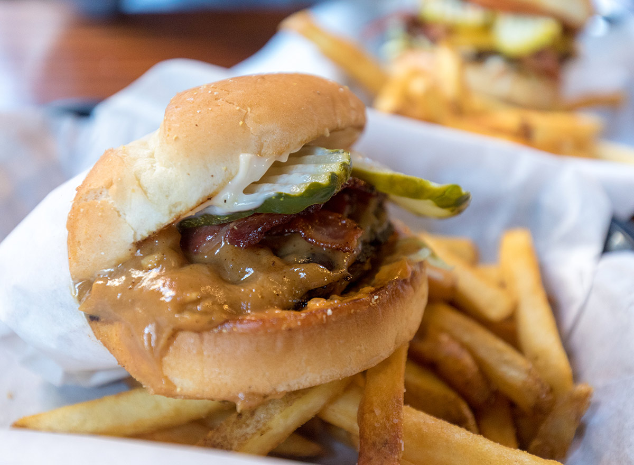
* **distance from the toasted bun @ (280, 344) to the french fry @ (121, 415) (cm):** 6
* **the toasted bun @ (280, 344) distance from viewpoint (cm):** 21
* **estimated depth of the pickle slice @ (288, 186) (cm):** 22
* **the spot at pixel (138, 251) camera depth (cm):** 22
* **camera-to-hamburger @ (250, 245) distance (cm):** 23
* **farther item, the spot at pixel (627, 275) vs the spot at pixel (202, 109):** spot at pixel (627, 275)
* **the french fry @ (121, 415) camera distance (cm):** 23
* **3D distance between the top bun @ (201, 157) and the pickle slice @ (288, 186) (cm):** 3
